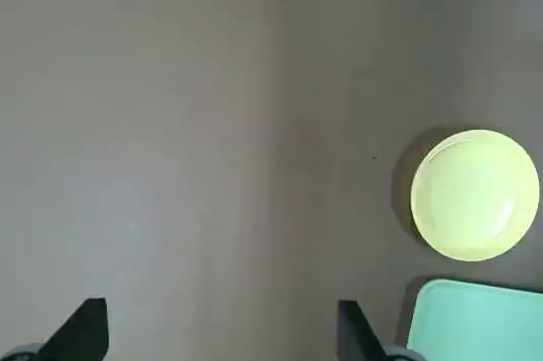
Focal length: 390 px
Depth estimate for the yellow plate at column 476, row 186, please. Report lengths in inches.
21.8 inches.
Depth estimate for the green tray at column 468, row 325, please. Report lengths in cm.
57.2 centimeters.
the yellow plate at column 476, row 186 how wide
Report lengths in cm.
18.2 centimeters.
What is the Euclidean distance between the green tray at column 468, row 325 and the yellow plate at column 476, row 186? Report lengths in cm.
20.7 centimeters.
